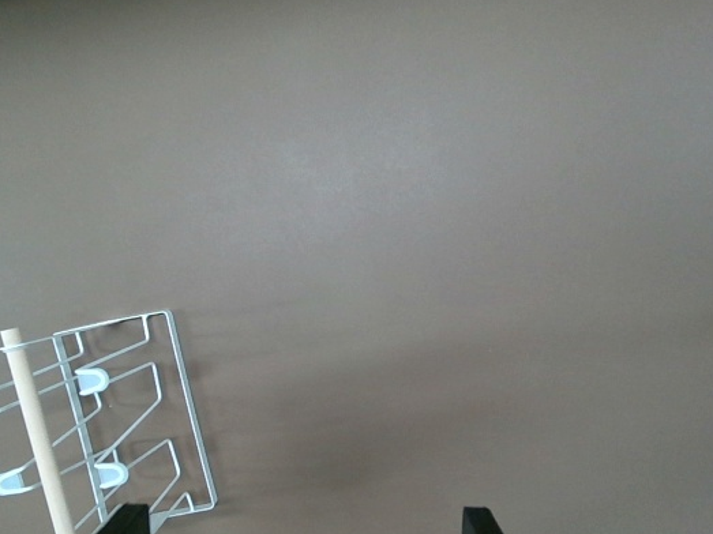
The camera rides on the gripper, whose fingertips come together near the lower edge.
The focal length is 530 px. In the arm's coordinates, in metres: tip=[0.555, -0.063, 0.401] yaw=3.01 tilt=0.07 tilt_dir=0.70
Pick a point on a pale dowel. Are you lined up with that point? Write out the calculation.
Pale dowel: pixel (21, 373)
Where the gripper would land: (351, 320)
Gap right in the image ≈ -0.253 m
Gap up in the image ≈ -0.014 m
Image right, in the arm's axes = (cos(yaw), sin(yaw)) = (cos(3.01), sin(3.01)) = (-0.991, 0.131)
Image up, in the arm's axes = (-sin(yaw), cos(yaw)) = (-0.131, -0.991)
Move = gap right · image right + gap up · image up = -0.253 · (-0.991, 0.131) + (-0.014) · (-0.131, -0.991) = (0.253, -0.019) m
Target = tip + move = (0.555, -0.063) + (0.253, -0.019) = (0.808, -0.082) m
Distance to move = √(0.253² + (-0.019)²) = 0.254 m
Lined up (within 0.02 m)? 0.254 ≥ 0.02, so no
